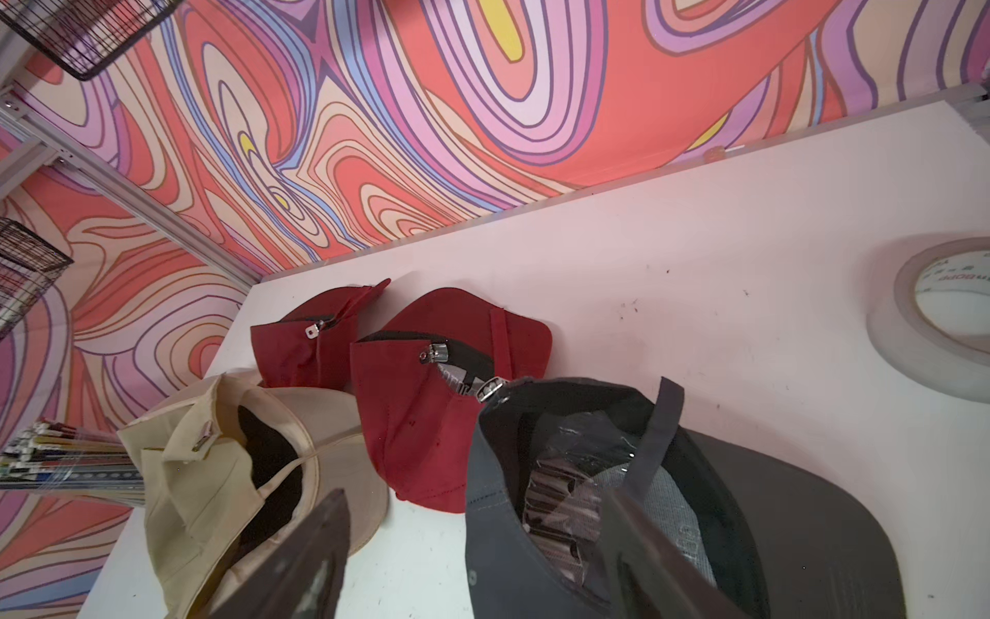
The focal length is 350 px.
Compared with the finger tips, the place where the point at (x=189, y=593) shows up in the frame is lower.
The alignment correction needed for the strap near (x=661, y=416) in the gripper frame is 12.3 cm to the right and 7.7 cm down.
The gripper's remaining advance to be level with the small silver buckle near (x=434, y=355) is 25.9 cm.
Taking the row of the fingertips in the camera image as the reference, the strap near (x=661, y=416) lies above it.
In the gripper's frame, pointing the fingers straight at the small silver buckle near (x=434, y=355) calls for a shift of 5.1 cm to the left and 12.7 cm down.
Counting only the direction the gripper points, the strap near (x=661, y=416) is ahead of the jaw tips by 11.8 cm.
